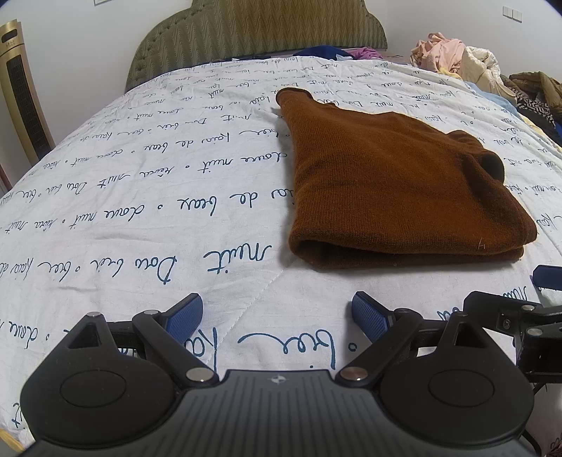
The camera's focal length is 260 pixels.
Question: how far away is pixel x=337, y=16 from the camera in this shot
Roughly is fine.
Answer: 132 centimeters.

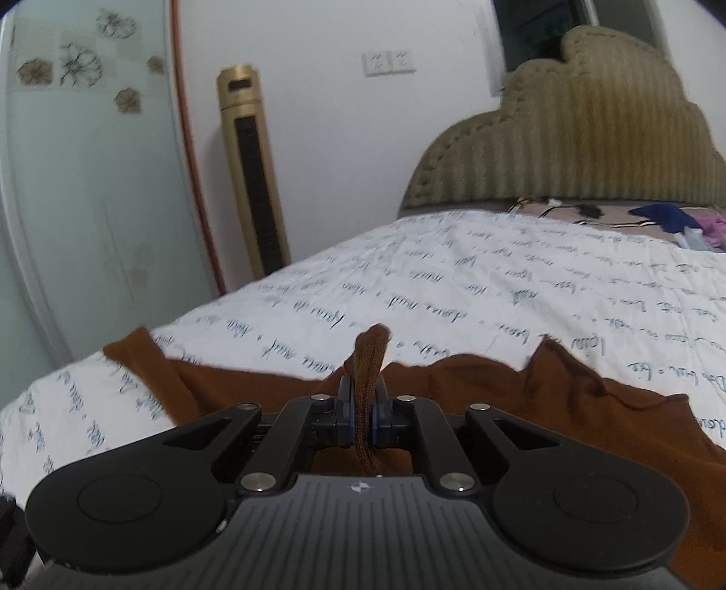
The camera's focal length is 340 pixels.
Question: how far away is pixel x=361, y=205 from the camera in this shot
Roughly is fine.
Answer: 116 centimeters.

